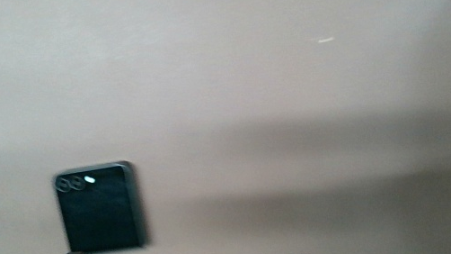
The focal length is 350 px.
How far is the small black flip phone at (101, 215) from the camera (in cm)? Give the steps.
Actual size ≈ 8.4 cm
Opposite edges: (92, 166), (109, 251)
Size in the image = √((109 - 92)² + (251 - 166)²) = 87 px
Distance from the camera = focal length × actual size / size in the image = 350 × 8.4 / 87 = 33.8 cm
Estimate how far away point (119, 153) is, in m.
0.32
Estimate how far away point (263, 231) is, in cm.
32.5
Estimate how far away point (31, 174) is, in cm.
32.9
